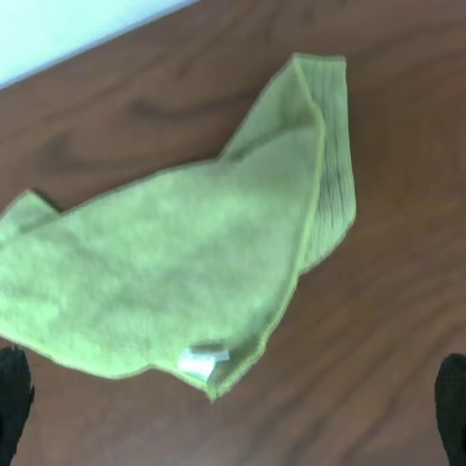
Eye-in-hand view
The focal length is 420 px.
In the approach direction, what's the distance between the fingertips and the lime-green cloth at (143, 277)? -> 16.0 cm
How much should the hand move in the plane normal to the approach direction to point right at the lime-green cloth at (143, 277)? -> 5.6 cm left / 6.8 cm down
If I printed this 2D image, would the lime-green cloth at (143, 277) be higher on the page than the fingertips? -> yes
